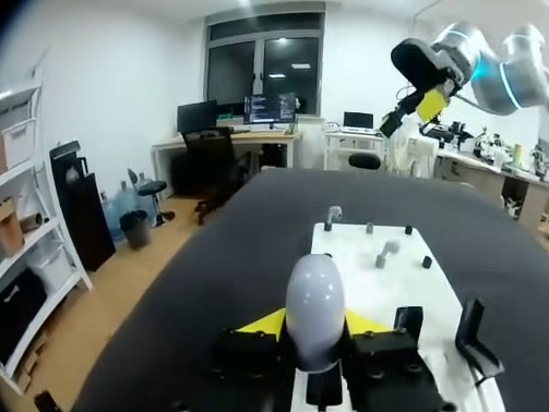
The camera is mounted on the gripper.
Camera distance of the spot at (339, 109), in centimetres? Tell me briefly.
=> From where the picture was taken, the spot at (339, 109) is about 252.7cm away.
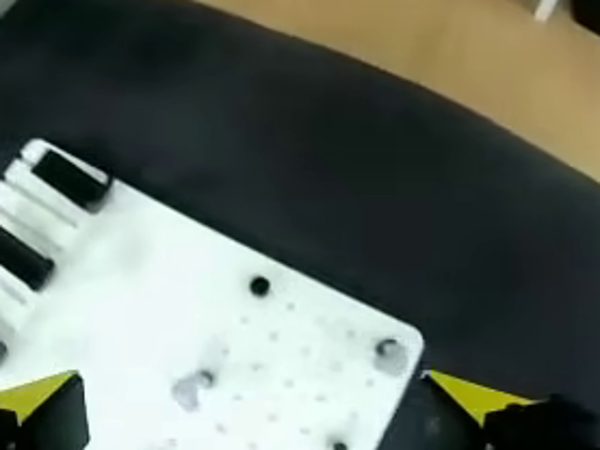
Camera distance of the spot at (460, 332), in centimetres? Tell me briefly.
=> From where the picture was taken, the spot at (460, 332) is about 26.5cm away.
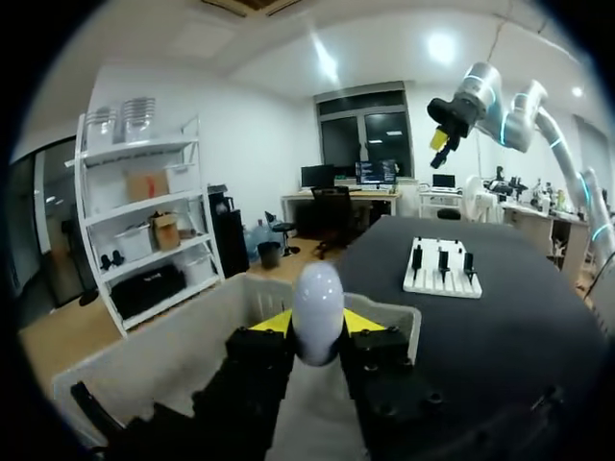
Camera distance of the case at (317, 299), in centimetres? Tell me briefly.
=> From where the picture was taken, the case at (317, 299) is about 8.6cm away.
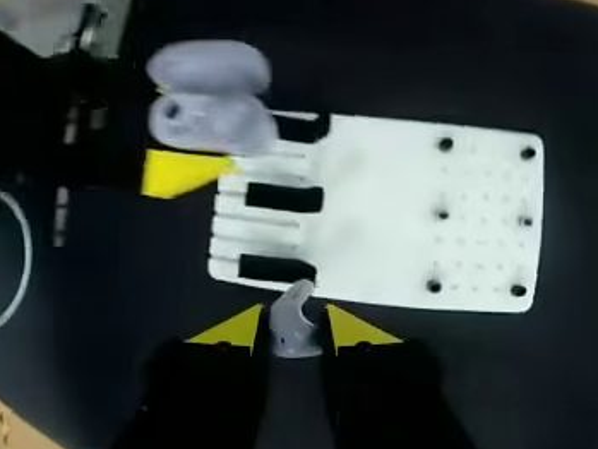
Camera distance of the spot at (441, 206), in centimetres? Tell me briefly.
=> From where the picture was taken, the spot at (441, 206) is about 29.1cm away.
